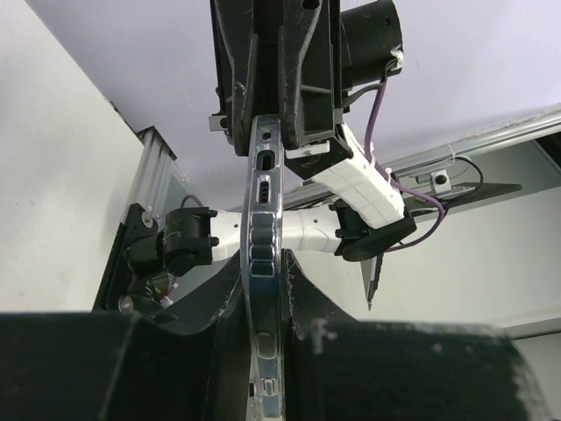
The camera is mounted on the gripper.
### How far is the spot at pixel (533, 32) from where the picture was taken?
626 millimetres

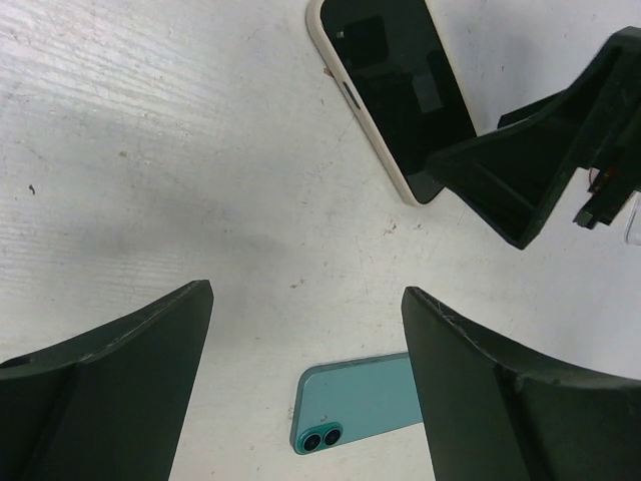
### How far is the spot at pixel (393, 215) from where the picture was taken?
280 millimetres

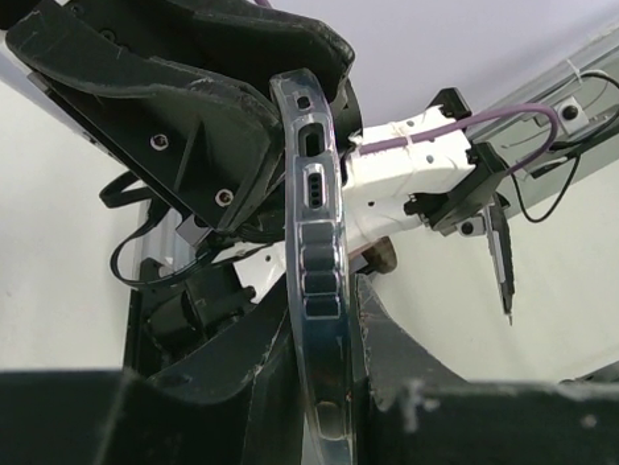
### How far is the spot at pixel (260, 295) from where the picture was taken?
539 millimetres

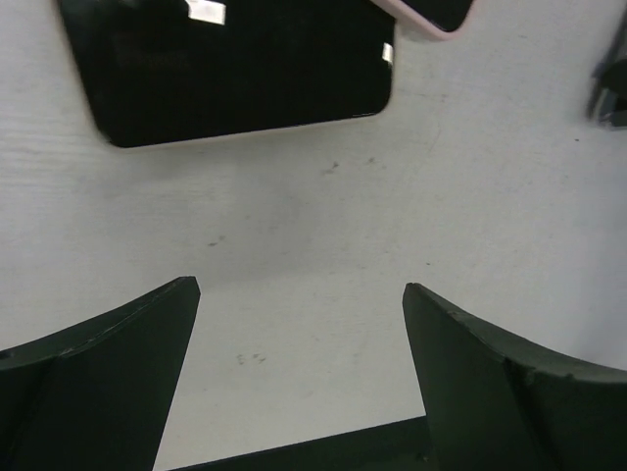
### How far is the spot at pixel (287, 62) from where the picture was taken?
178 millimetres

